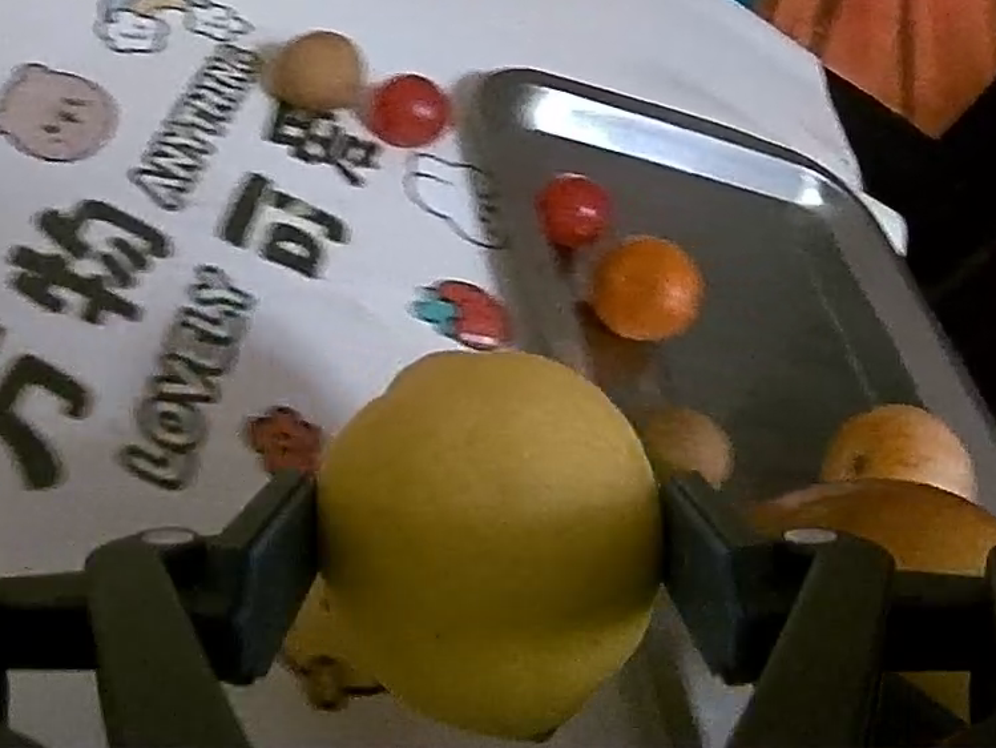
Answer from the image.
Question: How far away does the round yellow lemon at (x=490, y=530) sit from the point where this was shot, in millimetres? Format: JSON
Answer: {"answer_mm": 131}

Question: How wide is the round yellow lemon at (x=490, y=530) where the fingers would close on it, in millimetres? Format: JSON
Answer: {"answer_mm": 49}

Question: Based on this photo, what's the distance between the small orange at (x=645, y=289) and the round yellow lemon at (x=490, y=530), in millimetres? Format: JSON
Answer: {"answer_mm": 166}

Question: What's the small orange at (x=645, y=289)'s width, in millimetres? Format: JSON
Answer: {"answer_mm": 34}

